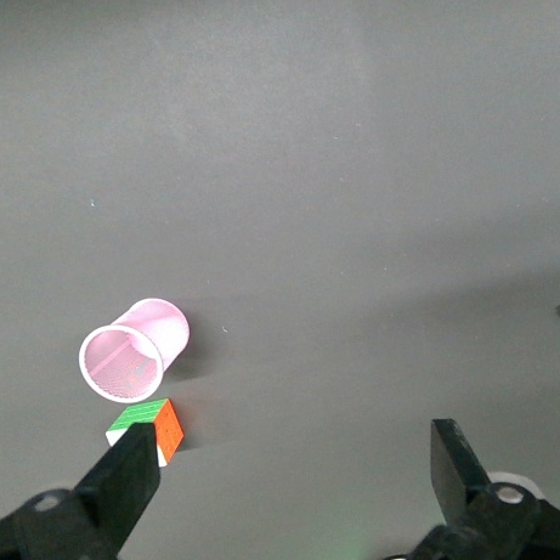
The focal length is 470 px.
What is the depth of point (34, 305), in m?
0.58
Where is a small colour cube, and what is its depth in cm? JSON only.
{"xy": [158, 413], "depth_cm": 57.8}
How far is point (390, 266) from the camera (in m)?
0.54
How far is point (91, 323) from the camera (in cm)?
58.7
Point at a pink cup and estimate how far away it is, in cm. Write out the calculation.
Location: (125, 356)
Edges: (94, 389), (177, 307)
Size in pixels = sqrt((177 - 94)^2 + (389 - 307)^2) = 117 px
Physical size ≈ 12.7 cm
Distance = focal length * physical size / size in pixels = 470 * 12.7 / 117 = 51.0 cm
